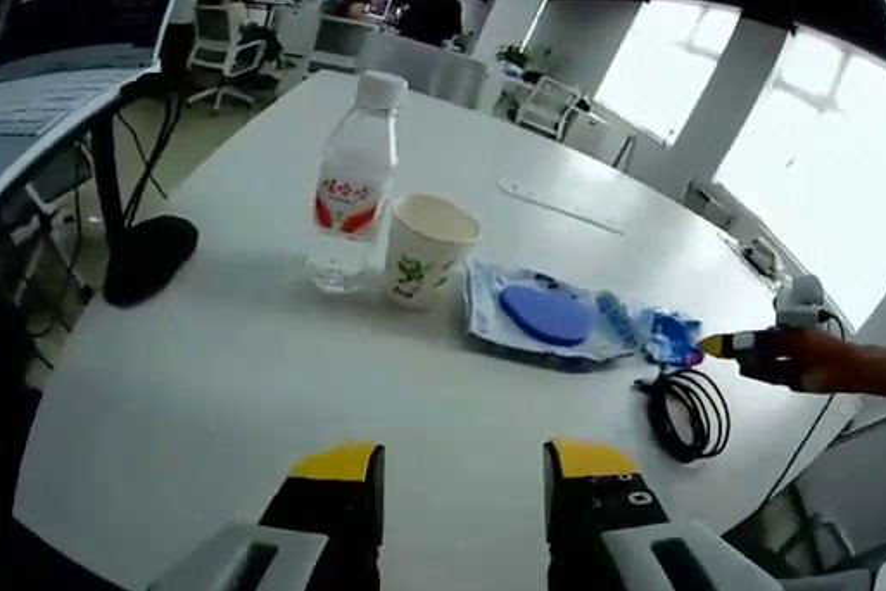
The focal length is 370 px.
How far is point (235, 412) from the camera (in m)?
0.185
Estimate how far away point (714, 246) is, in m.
1.107
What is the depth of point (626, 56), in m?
3.658
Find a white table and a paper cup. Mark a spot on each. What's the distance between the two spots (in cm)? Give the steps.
White table: at (215, 375), depth ~ 19.4 cm
Paper cup: at (430, 249), depth ~ 26.8 cm
Offset in the image plane ~ 16.4 cm
Depth offset = 26.8 - 19.4 = 7.4 cm
Distance = sqrt(offset in the image plane**2 + depth offset**2) = sqrt(16.4**2 + 7.4**2) = 18.0 cm
